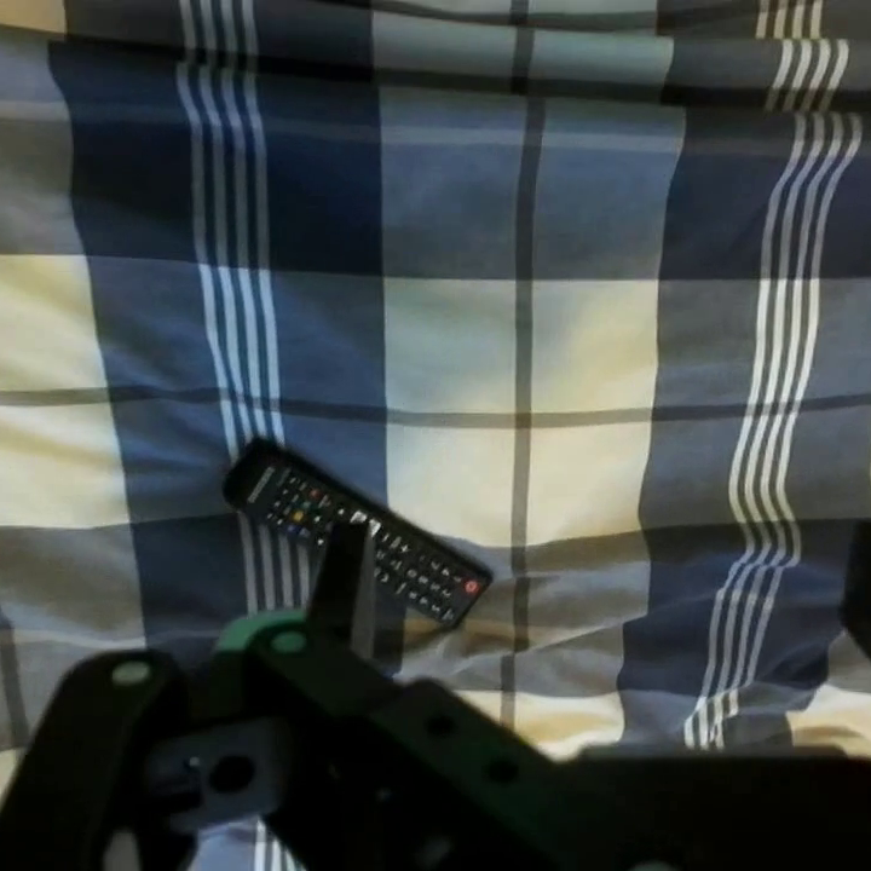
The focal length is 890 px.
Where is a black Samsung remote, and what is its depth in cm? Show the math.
Location: (277, 488)
Edge pixels: (234, 465), (475, 600)
Size in the image = √((475 - 234)² + (600 - 465)²) = 276 px
Actual size ≈ 16.8 cm
Distance = focal length · actual size / size in the image = 890 · 16.8 / 276 = 54.2 cm
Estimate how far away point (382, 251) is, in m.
0.48
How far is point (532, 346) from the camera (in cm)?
50.3
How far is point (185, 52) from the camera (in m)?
0.45
